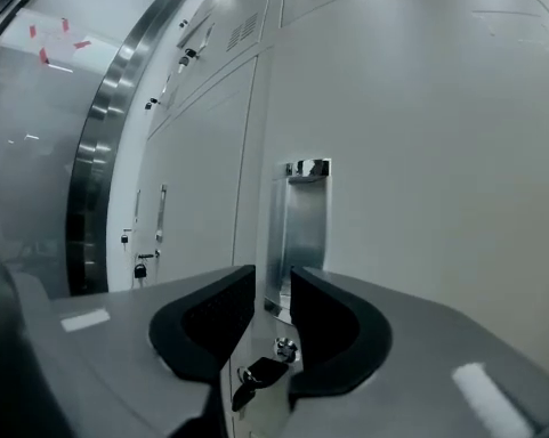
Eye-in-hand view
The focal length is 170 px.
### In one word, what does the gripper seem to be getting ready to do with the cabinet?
Opening

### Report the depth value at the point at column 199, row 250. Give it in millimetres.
Approximately 188 mm.

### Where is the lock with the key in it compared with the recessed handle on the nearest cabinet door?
The lock with the key is below the recessed handle.

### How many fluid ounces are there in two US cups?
Two US cups hold 16 fluid ounces.

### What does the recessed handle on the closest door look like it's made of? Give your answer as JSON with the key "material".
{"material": "metal"}

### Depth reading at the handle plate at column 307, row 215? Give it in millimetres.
Depth: 105 mm.

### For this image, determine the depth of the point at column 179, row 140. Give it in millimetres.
257 mm, roughly.

